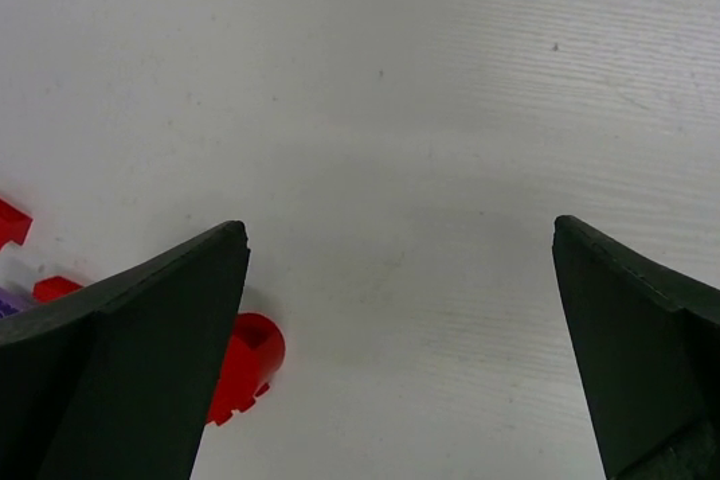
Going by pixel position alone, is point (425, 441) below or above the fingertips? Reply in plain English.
In the 2D image, point (425, 441) is below the fingertips.
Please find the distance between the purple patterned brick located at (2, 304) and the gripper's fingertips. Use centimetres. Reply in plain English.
Right now, the purple patterned brick located at (2, 304) is 28.3 cm from the gripper tips.
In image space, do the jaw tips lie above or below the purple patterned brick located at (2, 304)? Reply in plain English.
In the picture, the jaw tips are above the purple patterned brick located at (2, 304).
